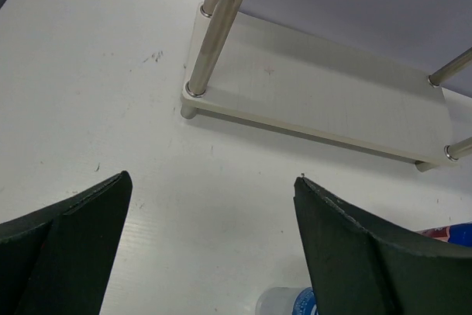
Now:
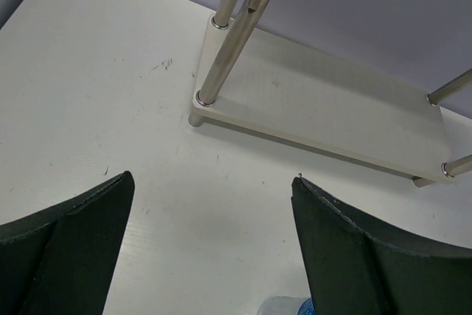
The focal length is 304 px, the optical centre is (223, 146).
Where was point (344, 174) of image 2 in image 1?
[343, 161]
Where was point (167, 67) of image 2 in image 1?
[157, 60]
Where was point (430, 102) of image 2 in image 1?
[431, 83]
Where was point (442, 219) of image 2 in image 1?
[446, 204]
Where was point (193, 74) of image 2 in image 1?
[184, 66]
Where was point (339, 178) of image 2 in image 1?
[338, 166]
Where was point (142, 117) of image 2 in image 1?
[134, 111]
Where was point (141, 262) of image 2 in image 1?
[136, 257]
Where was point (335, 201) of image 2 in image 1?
on the gripper
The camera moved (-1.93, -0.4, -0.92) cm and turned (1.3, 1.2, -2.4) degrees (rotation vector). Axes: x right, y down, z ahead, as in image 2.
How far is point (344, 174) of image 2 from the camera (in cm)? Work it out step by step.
Match in image 1: (343, 161)
Lens distortion: small
Corrected for the turn = (343, 161) rotated by (-1.3, -1.2, 2.4) degrees = (335, 173)
Disparity in x = 335 - 344 = -9 px, too small to triangulate
Depth by eye ~ 54.6 cm
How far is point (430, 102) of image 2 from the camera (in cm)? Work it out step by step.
Match in image 1: (431, 83)
Lens distortion: small
Corrected for the turn = (431, 83) rotated by (-1.3, -1.2, 2.4) degrees = (423, 99)
Disparity in x = 423 - 430 = -7 px, too small to triangulate
Depth by eye ~ 61.3 cm
